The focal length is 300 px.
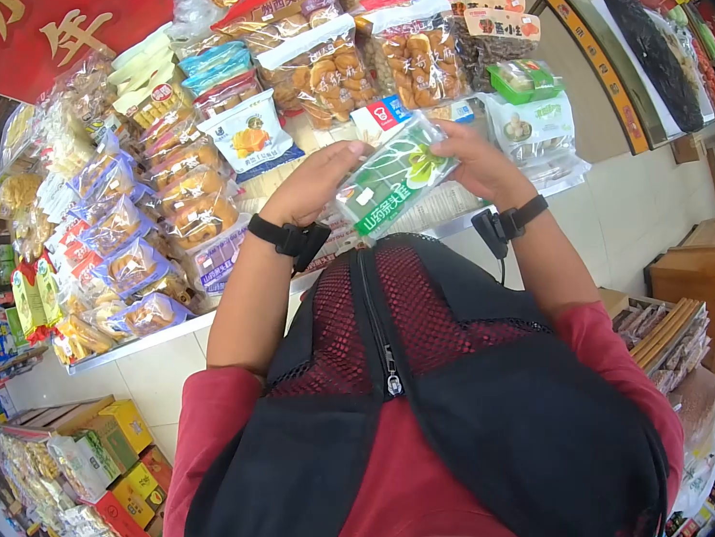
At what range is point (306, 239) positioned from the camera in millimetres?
373

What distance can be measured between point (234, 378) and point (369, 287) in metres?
0.17

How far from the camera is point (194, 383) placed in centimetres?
27.9

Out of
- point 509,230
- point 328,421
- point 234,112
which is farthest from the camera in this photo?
point 234,112

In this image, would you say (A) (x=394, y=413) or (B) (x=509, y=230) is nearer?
(A) (x=394, y=413)

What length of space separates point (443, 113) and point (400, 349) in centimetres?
48.3

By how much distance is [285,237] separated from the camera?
12.96 inches

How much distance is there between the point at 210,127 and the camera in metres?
0.46

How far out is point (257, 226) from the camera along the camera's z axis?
12.88 inches

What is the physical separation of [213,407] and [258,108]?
47.8 cm

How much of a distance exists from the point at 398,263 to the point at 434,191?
32.2cm

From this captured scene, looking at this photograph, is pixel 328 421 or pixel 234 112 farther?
pixel 234 112

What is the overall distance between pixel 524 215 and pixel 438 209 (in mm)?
267

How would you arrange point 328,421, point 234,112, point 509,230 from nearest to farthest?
point 328,421 → point 509,230 → point 234,112

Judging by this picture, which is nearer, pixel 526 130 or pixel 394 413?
pixel 394 413

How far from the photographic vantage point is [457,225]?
1.845ft

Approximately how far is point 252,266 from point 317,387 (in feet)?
0.53

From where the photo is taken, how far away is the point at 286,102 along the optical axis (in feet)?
1.71

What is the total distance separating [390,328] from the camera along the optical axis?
0.792 feet

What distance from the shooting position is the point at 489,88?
491 millimetres

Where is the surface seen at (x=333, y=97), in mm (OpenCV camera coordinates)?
(-41, -317, 484)

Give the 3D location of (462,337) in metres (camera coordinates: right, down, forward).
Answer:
(0.081, 0.053, 0.215)

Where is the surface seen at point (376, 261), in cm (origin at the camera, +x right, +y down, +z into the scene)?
(2.0, -0.7, 32.5)
